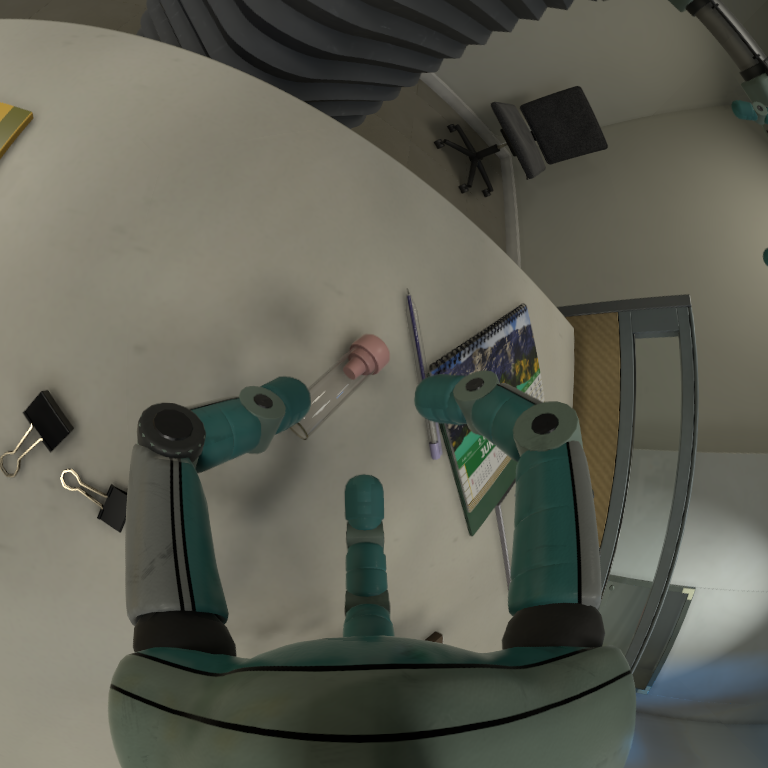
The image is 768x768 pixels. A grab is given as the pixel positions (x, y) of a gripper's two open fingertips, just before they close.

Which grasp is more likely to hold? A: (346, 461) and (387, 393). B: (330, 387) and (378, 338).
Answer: B

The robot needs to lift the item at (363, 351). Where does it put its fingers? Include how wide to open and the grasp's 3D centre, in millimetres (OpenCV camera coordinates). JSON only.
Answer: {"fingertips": [[352, 320], [359, 394]], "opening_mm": 48, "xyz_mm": [-18, -17, 210]}

